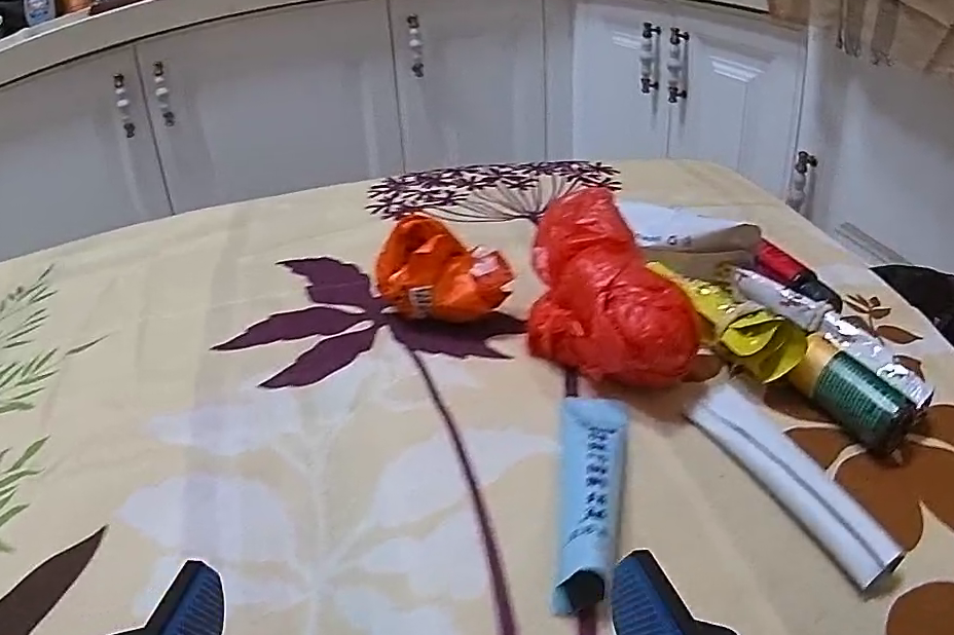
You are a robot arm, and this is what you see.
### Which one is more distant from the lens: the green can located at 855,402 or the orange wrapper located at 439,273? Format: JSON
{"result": "orange wrapper"}

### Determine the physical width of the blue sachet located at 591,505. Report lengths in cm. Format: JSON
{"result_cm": 1.9}

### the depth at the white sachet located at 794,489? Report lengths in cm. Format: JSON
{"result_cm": 16.8}

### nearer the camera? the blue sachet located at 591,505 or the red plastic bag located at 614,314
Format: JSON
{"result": "blue sachet"}

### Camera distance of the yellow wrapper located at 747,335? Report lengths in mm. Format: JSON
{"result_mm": 211}

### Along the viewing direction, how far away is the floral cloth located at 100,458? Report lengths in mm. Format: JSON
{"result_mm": 218}

